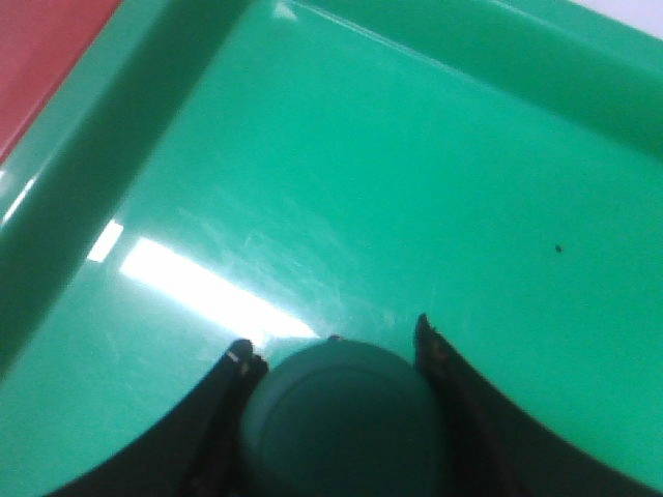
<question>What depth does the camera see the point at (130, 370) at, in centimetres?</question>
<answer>17.3 centimetres</answer>
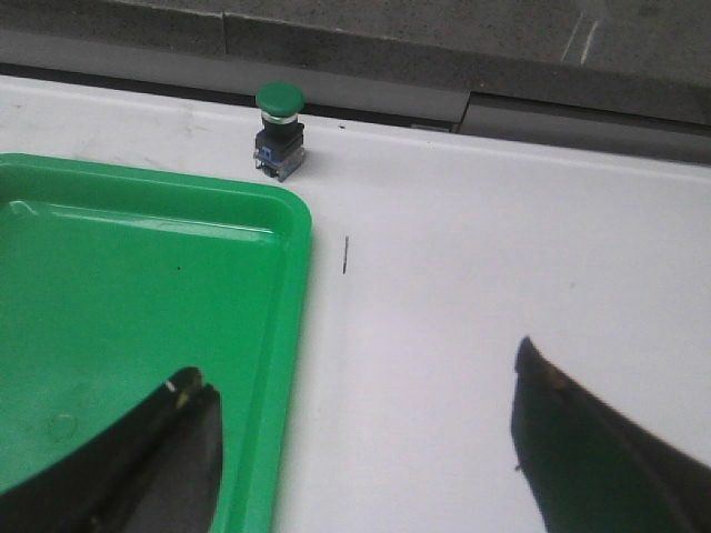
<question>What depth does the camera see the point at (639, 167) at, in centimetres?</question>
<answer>55.2 centimetres</answer>
